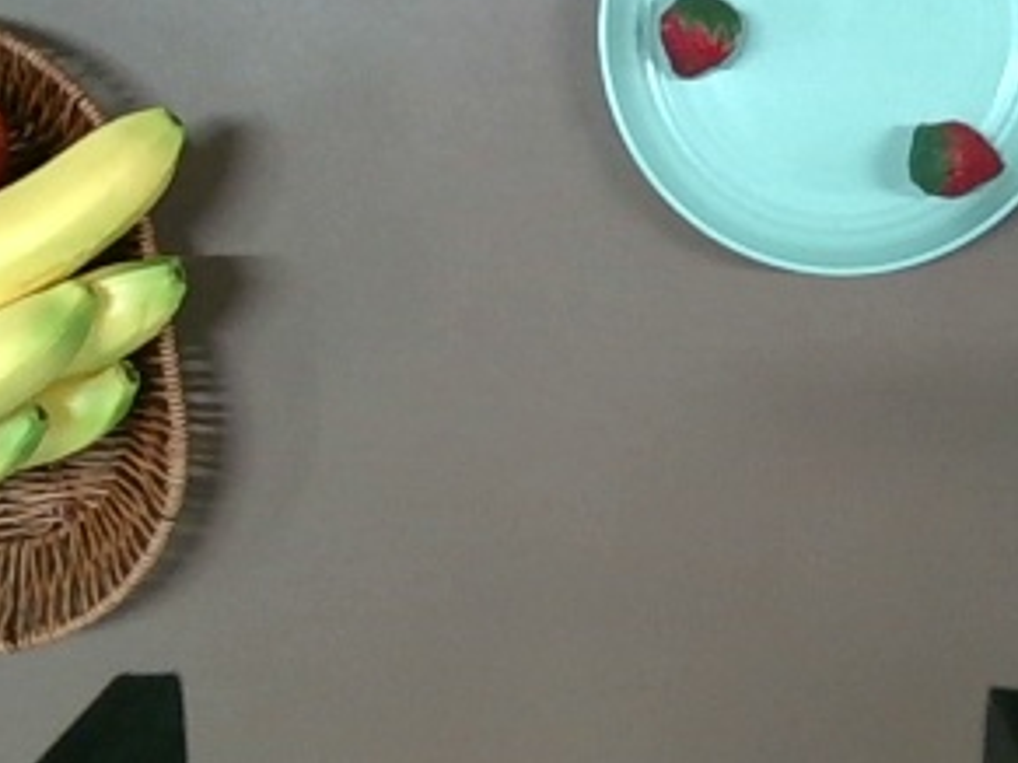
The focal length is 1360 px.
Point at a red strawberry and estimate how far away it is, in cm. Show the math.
Location: (953, 159)
Edges: (911, 159), (1002, 159)
Apparent size = 1002 − 911 = 91 px
Real size ≈ 3.6 cm
Distance = focal length × real size / apparent size = 1360 × 3.6 / 91 = 53.8 cm
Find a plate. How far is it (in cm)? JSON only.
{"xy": [946, 8], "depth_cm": 56.1}
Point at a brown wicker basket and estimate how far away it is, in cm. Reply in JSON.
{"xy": [26, 561], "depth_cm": 60.7}
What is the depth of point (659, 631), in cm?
61.2
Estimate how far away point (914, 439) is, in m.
0.594
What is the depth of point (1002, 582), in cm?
60.2
